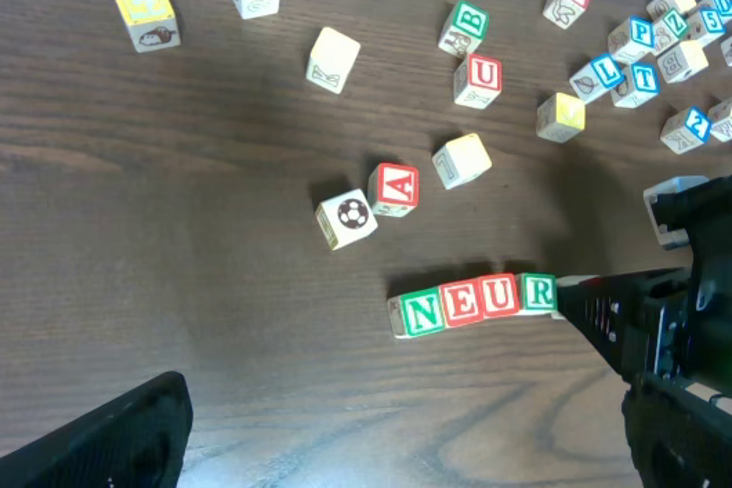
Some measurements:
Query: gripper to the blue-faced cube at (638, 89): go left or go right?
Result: Right.
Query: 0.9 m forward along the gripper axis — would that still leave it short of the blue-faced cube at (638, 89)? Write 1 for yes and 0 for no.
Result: 0
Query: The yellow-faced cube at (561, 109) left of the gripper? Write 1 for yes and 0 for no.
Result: 0
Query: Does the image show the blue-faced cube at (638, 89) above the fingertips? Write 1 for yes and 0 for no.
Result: 1.
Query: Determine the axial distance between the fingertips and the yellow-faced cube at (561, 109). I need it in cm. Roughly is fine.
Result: 33 cm.
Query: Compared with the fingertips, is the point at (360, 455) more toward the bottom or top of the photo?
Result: Bottom.
